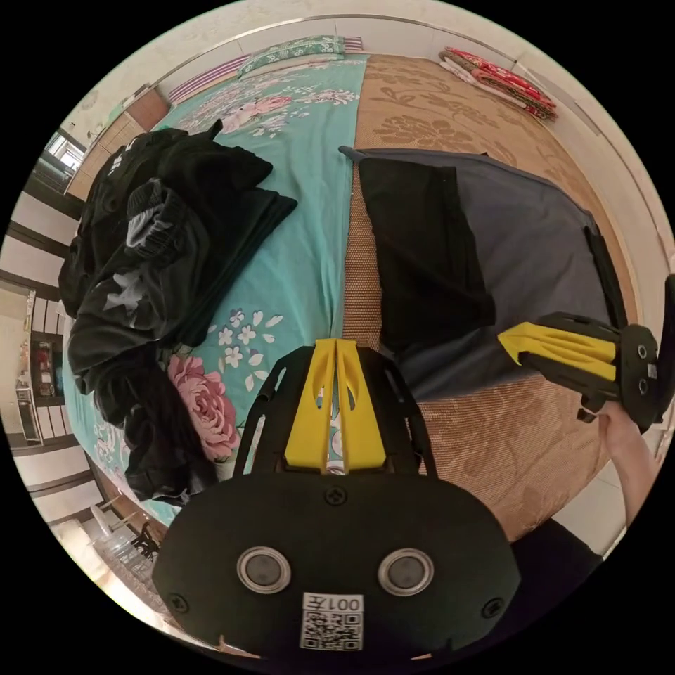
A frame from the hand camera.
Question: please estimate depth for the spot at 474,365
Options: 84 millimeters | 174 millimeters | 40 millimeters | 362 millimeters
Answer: 174 millimeters

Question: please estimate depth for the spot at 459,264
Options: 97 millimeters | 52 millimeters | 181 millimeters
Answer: 181 millimeters

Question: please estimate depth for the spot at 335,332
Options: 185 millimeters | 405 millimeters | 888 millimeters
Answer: 185 millimeters

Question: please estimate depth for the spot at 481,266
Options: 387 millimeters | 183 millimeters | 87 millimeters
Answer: 183 millimeters

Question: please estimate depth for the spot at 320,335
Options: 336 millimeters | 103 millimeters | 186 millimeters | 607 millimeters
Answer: 186 millimeters

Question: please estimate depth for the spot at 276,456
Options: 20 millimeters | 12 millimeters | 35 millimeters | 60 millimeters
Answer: 60 millimeters

